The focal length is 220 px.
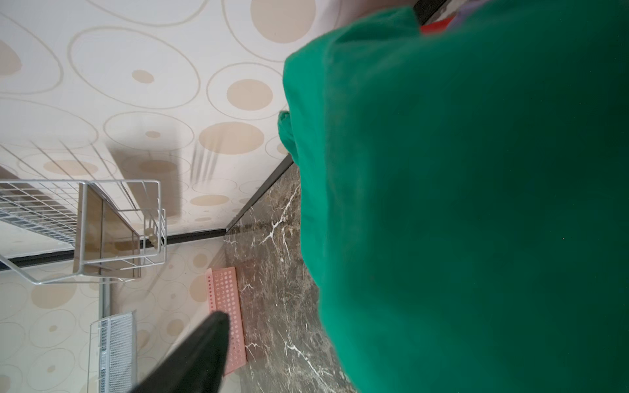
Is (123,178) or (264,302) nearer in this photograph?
(123,178)

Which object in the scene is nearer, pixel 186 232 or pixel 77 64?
pixel 77 64

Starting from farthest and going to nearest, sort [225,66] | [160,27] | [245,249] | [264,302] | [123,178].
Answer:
[245,249] > [264,302] > [123,178] > [225,66] > [160,27]

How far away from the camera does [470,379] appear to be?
0.07 m

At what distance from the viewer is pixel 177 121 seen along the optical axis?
300mm

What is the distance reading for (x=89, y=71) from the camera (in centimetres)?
20.6

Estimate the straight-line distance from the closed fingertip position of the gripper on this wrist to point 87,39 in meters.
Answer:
0.27

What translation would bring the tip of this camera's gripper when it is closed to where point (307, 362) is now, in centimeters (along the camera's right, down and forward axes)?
(-1.1, 22.8, 29.9)

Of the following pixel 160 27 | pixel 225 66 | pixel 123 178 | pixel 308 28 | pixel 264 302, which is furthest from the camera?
pixel 264 302

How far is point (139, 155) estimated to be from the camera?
35.4 cm

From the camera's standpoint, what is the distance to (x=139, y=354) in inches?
31.44

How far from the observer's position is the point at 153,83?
0.23 metres

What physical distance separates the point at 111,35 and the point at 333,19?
7.52 inches

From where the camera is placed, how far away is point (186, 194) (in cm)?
55.8

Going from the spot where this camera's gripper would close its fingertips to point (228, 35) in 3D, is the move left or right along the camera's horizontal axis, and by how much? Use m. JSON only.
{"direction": "left", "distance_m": 0.079}

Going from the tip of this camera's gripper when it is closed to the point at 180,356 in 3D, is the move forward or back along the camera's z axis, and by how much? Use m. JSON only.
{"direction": "back", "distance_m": 0.027}

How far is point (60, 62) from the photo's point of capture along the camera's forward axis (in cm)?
19.3

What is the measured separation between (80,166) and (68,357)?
78.7 centimetres

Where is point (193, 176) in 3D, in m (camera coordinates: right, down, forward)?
(-0.259, -0.038, 0.474)

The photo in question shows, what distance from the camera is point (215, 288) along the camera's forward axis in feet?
2.54

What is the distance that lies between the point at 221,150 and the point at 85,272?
240 millimetres

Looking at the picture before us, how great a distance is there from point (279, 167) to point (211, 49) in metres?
0.28

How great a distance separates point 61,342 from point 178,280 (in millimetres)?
350

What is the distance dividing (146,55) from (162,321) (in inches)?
38.48

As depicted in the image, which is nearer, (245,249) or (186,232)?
(245,249)

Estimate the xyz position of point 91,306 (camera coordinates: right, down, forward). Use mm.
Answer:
(-786, 367, 777)

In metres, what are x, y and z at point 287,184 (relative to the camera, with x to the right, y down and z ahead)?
(-0.049, -0.020, 0.418)
